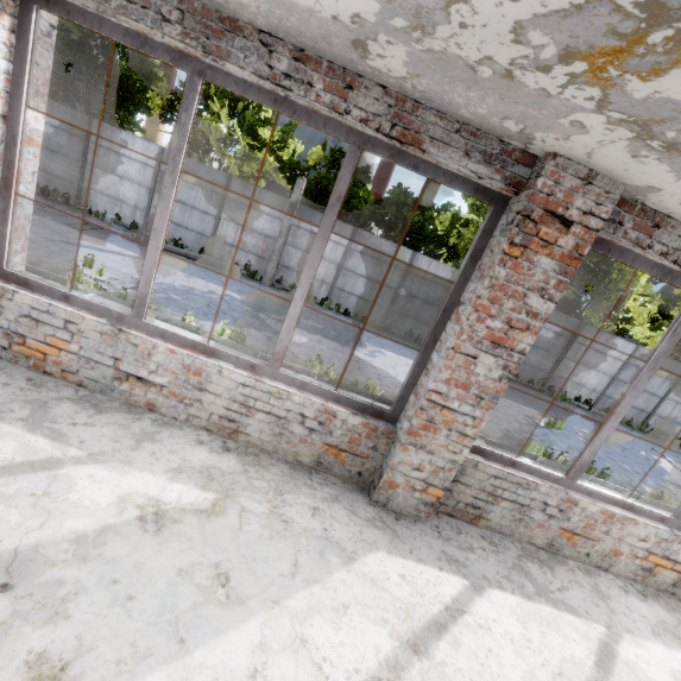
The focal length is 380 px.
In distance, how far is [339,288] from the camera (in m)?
17.9

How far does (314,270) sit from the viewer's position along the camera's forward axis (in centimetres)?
328

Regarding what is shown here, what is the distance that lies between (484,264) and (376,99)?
58.4 inches

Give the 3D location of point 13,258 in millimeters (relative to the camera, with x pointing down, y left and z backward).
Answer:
(-757, 3040, -3437)

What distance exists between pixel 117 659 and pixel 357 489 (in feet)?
7.63

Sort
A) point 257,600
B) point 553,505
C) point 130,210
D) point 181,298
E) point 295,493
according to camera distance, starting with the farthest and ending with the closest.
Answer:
point 130,210 > point 181,298 > point 553,505 > point 295,493 > point 257,600

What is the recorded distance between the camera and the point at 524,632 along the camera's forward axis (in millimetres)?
2857

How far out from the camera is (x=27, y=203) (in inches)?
134

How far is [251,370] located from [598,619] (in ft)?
12.4

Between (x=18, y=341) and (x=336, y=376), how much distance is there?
23.5 ft

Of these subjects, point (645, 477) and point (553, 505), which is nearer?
point (553, 505)

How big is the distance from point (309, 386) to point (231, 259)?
15314 millimetres

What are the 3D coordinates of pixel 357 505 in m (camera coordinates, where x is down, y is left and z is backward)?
(1.52, -0.15, -3.45)

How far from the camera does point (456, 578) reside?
311 cm

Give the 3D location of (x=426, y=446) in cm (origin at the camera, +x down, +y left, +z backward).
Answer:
(95, -76, -341)

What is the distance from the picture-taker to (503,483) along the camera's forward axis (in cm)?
376

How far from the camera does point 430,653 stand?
239 centimetres

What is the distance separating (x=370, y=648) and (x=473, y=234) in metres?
20.2

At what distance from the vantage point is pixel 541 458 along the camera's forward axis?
978 cm

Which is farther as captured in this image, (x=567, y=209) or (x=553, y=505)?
(x=553, y=505)

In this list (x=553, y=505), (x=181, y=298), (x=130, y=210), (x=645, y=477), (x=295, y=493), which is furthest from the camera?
(x=130, y=210)

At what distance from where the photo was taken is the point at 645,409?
1980 centimetres

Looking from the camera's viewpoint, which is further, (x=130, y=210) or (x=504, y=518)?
(x=130, y=210)
